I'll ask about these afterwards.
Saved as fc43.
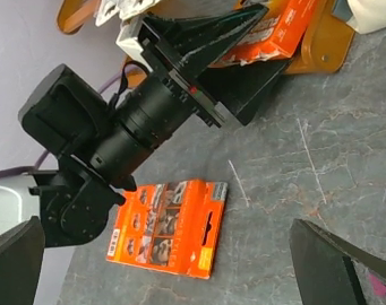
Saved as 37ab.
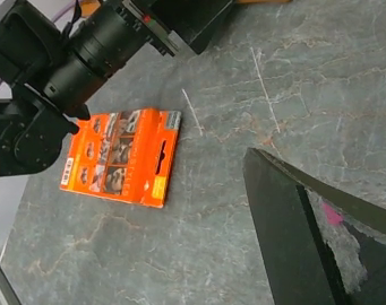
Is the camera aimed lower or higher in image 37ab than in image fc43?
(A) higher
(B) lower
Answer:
B
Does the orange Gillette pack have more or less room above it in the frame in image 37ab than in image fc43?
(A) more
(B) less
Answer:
B
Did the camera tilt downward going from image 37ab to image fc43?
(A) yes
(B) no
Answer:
B
